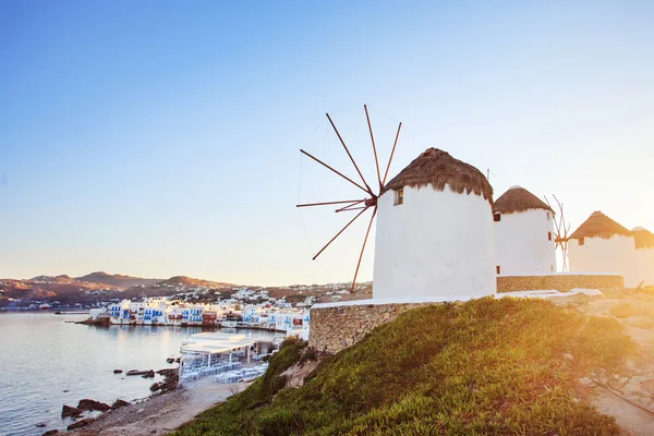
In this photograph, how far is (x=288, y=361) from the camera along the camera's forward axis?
15.9 metres

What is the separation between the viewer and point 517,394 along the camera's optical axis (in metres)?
5.33

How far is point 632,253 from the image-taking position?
81.6 feet

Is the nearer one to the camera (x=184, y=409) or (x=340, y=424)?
(x=340, y=424)

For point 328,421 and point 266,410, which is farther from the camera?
point 266,410

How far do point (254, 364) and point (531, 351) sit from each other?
115ft

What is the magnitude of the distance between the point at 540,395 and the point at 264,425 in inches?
188

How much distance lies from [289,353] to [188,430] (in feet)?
20.1

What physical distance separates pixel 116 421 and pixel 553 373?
22915mm

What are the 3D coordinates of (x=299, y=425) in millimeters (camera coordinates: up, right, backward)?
(-3664, -490, -6836)

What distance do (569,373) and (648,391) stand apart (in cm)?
90

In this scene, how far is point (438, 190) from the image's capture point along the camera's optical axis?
14.5 m

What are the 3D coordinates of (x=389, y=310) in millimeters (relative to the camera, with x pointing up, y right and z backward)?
(-2771, 1886, -11656)

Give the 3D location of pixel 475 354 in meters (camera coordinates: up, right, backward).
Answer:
(-2.44, 2.65, -6.91)

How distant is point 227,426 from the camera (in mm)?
9375

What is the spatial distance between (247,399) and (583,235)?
23171mm

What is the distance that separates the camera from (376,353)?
8.98 m

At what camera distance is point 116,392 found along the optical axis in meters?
30.0

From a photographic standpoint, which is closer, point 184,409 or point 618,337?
point 618,337

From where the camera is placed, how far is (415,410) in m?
5.66

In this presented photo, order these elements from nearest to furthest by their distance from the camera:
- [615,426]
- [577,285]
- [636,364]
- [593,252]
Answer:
[615,426], [636,364], [577,285], [593,252]

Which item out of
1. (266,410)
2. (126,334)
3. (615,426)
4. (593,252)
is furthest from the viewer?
(126,334)

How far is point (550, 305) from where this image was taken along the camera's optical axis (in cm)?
833
